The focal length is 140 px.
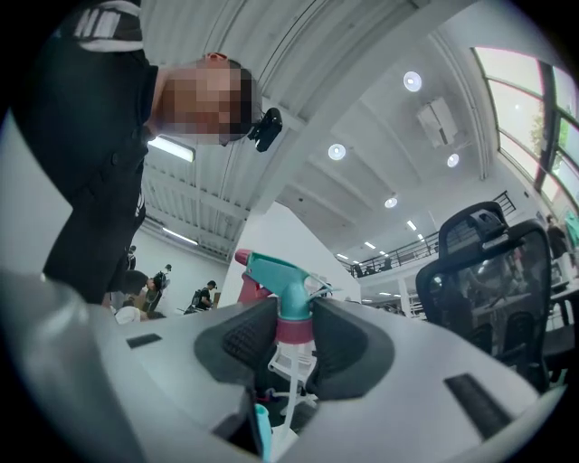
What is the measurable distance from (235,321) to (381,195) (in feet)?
19.343

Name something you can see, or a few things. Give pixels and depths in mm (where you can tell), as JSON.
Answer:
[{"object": "white dip tube", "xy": [292, 383]}, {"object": "pink collar", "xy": [293, 327], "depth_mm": 94}]

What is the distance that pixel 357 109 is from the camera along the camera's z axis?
251.7 cm

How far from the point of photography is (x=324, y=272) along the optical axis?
3.557 m

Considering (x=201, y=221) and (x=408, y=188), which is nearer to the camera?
(x=201, y=221)

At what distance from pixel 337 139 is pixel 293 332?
4269 millimetres

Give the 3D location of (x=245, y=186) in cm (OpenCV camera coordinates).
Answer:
(-83.7, -71.9, 214.2)

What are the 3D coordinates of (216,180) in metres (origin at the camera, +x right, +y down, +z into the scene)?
(-1.342, -0.839, 2.051)

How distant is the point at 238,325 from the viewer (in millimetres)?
61

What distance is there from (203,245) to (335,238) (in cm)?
541.5

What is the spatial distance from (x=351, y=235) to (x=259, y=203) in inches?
201.92

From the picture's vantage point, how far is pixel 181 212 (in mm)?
2942

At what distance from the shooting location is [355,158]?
3.695 meters

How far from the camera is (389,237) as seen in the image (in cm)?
534.3

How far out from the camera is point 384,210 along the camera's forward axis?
5063 mm

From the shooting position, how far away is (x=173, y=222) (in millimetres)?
3127

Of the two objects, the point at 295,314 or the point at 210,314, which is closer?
the point at 210,314
